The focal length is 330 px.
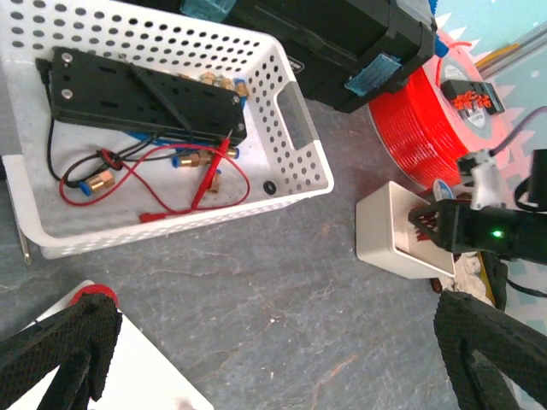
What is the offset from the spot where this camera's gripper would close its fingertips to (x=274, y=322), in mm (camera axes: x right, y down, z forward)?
(-11, 87, 292)

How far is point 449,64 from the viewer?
2.157 feet

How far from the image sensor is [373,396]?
1.450ft

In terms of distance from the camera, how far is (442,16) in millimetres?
670

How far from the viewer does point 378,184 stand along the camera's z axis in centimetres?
60.1

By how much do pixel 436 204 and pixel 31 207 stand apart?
43.7 centimetres

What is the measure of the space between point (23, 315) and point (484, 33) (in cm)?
91.0

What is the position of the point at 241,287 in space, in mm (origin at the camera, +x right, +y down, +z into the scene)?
(-47, 78, 376)

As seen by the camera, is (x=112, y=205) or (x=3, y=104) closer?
(x=3, y=104)

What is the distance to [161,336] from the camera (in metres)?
0.311

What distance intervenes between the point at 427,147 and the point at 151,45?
0.474m

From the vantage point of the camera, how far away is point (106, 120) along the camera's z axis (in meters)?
0.316

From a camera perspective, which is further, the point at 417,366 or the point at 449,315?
the point at 417,366

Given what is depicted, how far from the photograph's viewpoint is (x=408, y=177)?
2.198 feet

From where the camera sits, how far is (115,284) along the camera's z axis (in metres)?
0.302

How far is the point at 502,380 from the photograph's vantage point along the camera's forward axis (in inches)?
2.76

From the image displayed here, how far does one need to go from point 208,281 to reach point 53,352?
0.287 metres

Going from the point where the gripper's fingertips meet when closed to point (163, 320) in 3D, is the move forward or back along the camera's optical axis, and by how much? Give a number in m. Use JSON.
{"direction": "forward", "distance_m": 0.221}

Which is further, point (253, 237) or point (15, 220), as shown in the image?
point (253, 237)

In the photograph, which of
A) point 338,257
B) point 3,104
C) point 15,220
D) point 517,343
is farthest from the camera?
point 338,257

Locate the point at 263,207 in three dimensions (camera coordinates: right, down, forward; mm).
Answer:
(-23, -9, 384)

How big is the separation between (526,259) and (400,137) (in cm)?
31.6

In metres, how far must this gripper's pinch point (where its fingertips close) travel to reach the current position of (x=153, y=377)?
0.239

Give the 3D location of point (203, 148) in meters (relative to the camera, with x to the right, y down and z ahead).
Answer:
(-0.085, -0.071, 0.358)

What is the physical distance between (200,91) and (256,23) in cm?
10.1

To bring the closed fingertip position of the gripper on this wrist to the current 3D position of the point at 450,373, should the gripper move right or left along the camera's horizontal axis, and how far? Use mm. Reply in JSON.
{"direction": "right", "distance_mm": 43}

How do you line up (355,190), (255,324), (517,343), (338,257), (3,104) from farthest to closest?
1. (355,190)
2. (338,257)
3. (255,324)
4. (3,104)
5. (517,343)
